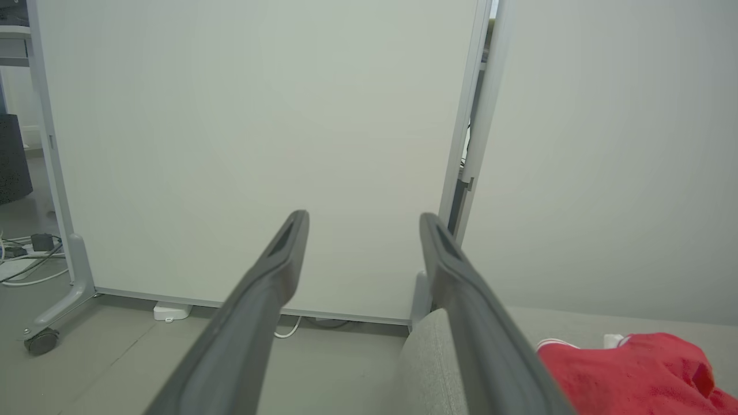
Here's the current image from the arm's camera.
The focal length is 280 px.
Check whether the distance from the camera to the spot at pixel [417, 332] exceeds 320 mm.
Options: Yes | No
Yes

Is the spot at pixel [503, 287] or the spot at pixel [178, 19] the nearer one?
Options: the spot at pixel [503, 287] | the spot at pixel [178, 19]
the spot at pixel [178, 19]

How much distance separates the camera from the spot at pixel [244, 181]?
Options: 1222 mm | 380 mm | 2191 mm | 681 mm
681 mm

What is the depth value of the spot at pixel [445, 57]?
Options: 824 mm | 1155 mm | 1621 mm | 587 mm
587 mm

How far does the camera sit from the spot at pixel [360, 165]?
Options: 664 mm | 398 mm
664 mm

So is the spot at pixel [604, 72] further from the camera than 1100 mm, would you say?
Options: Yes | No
No

